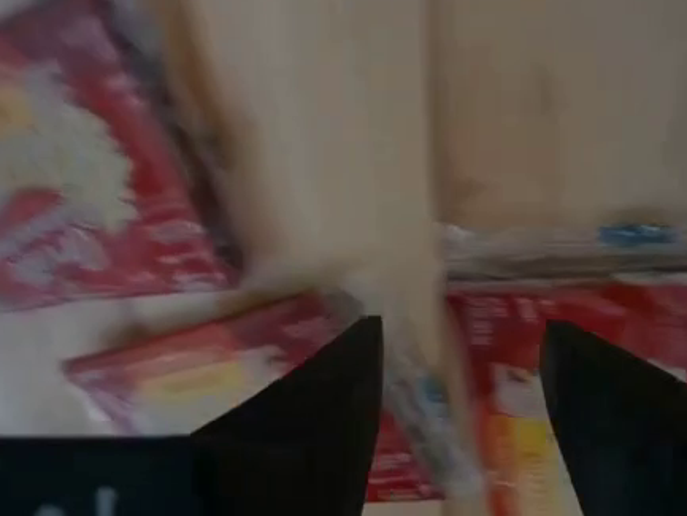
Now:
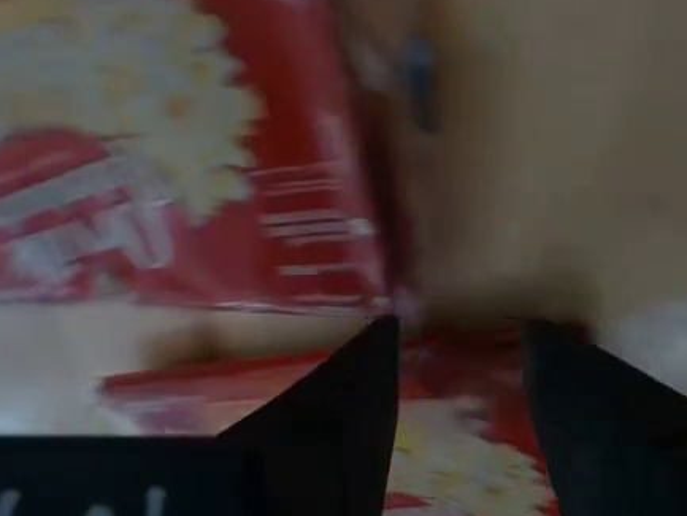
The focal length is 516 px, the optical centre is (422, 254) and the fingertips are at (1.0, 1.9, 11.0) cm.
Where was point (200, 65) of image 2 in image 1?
[99, 145]
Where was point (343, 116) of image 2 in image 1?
[178, 165]
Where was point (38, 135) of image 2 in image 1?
[22, 192]
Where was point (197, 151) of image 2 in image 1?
[106, 192]
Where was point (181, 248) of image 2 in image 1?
[108, 254]
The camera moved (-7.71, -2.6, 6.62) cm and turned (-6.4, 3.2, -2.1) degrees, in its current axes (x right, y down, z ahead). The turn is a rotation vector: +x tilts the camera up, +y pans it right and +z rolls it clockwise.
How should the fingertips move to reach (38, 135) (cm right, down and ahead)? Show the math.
In image 1: (22, 192)
Lens distortion: too large to triangulate
Depth ≈ 10.5 cm
Right of the camera = (x − centre x) × depth ÷ focal length = (38 − 422) × 10.5 ÷ 516 = -7.8 cm
Down from the camera = (y − centre y) × depth ÷ focal length = (135 − 254) × 10.5 ÷ 516 = -2.4 cm
Offset = (right, down, depth) − fingertips = (-7.8, -2.4, 10.5) − (1.0, 1.9, 11.0) = (-8.8, -4.3, -0.5) cm
Between the fingers? no
